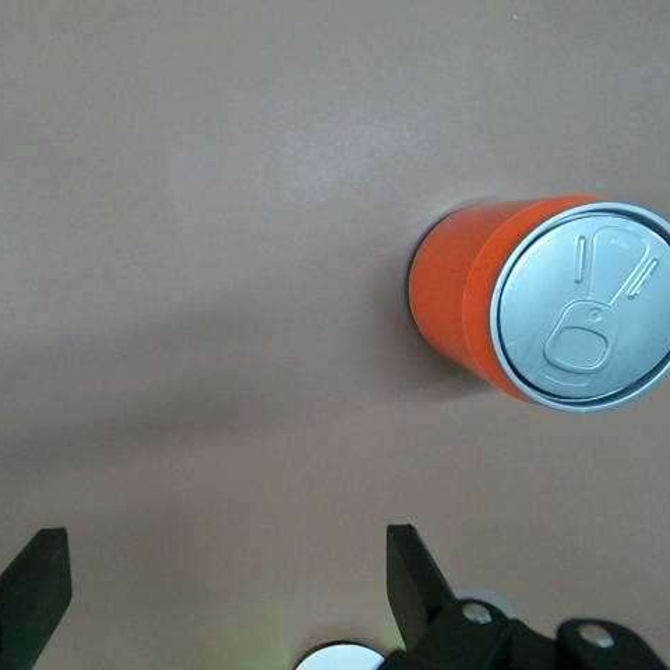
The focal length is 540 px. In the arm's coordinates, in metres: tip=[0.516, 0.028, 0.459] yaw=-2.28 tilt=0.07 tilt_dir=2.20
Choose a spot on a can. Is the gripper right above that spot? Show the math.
Can: pixel (554, 299)
Where the gripper would land: (257, 314)
Gap right in the picture ~ 0.235 m
Gap up in the picture ~ 0.037 m
Picture right, in the arm's axes = (cos(yaw), sin(yaw)) = (cos(-2.28), sin(-2.28)) = (-0.651, -0.759)
Picture up, in the arm's axes = (-sin(yaw), cos(yaw)) = (0.759, -0.651)
Move = gap right * picture right + gap up * picture up = 0.235 * (-0.651, -0.759) + 0.037 * (0.759, -0.651) = (-0.125, -0.202) m
New position = tip + move = (0.516, 0.028) + (-0.125, -0.202) = (0.391, -0.174) m
Distance to move = sqrt((-0.125)**2 + (-0.202)**2) = 0.238 m
Lined up (within 0.02 m)? 0.238 >= 0.02, so no
